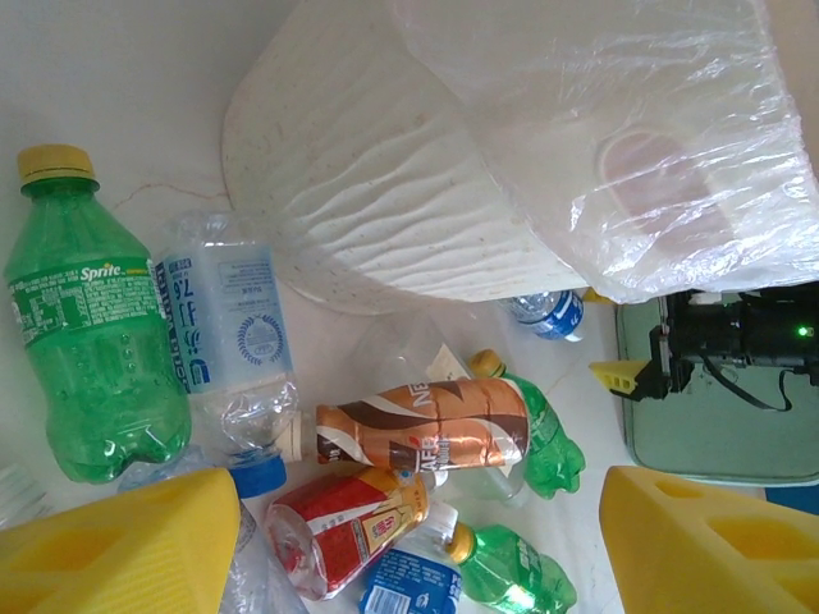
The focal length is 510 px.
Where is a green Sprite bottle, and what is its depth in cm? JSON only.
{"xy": [82, 346], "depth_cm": 22.0}
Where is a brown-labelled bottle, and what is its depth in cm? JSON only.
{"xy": [422, 422], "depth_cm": 31.4}
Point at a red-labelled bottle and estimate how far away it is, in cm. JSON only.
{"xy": [339, 525], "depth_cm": 29.4}
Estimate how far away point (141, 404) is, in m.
0.233
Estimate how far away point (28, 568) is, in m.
0.062
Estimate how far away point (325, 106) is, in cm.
24.2
